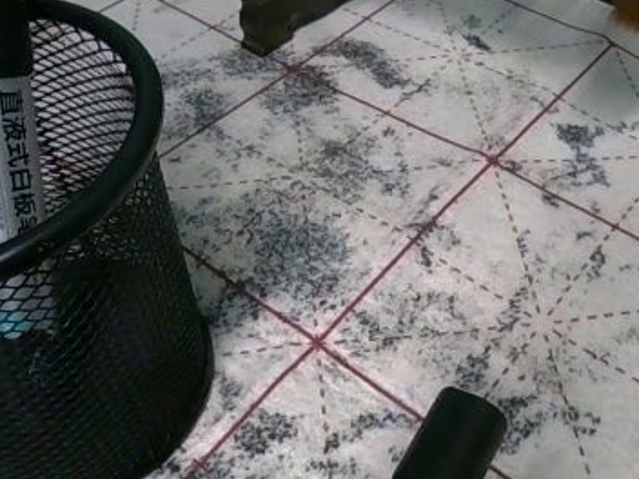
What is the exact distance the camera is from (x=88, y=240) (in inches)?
5.16

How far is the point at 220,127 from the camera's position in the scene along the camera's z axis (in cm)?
28.0

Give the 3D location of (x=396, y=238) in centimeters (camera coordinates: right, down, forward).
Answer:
(2.6, 0.0, 23.9)

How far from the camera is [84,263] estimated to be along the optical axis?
13.4cm

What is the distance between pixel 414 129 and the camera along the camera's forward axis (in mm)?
276

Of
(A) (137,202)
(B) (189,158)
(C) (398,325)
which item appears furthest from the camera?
(B) (189,158)

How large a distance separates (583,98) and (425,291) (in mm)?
119

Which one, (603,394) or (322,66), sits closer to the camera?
(603,394)

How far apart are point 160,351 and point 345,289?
7.2 cm

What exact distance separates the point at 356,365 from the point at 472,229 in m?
0.066

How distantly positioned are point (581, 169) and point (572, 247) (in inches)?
1.53

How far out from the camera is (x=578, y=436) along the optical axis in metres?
0.191

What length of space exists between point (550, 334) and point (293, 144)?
119 mm

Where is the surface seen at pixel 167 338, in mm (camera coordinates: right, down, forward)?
(-36, 24, 173)

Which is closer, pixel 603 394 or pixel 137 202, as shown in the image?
pixel 137 202

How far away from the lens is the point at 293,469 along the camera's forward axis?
0.616 ft

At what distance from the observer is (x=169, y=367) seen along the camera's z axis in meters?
0.178

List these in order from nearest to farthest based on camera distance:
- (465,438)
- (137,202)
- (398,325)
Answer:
(137,202) < (465,438) < (398,325)

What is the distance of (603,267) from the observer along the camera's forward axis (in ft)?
0.749

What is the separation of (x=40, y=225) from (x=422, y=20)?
244 millimetres

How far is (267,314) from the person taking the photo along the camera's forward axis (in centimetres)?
22.1

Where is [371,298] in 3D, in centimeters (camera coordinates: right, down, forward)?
(1.6, 1.9, 22.4)

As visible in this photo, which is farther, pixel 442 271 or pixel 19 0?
pixel 442 271
